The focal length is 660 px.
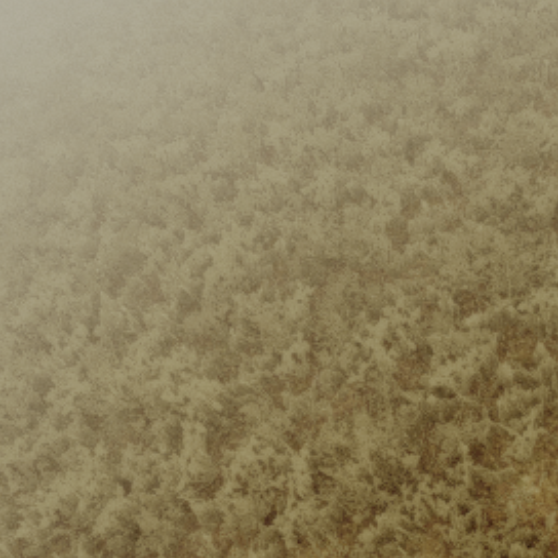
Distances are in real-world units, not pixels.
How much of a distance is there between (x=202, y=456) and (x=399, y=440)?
192 cm

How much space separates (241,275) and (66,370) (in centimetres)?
235

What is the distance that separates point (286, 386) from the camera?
22.3 feet

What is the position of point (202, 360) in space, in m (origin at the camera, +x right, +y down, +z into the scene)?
(-0.80, 0.88, 7.51)

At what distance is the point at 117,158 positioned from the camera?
11152 millimetres

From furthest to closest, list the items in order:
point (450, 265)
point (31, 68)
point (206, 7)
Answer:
point (31, 68) > point (206, 7) > point (450, 265)

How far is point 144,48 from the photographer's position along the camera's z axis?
14305 millimetres

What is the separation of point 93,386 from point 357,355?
3.08 metres

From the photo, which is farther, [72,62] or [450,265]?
[72,62]

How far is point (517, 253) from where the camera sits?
6.14 metres

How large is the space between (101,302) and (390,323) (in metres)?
3.79

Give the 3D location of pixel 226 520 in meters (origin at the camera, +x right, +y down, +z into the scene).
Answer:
(-0.40, 2.05, 5.82)

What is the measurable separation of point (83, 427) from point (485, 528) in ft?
14.8

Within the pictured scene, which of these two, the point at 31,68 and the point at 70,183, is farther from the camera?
the point at 31,68

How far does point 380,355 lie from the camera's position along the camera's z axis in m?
5.98

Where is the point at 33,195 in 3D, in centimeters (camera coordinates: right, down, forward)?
(-405, -144, 1176)

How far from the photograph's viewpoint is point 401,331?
6.12 metres

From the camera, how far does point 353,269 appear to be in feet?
25.1

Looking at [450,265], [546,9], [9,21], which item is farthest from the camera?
[9,21]

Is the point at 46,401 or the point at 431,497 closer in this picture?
the point at 431,497

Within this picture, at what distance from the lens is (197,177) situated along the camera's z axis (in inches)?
367

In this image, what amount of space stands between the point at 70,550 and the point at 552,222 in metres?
5.81

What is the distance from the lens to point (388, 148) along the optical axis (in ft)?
27.6
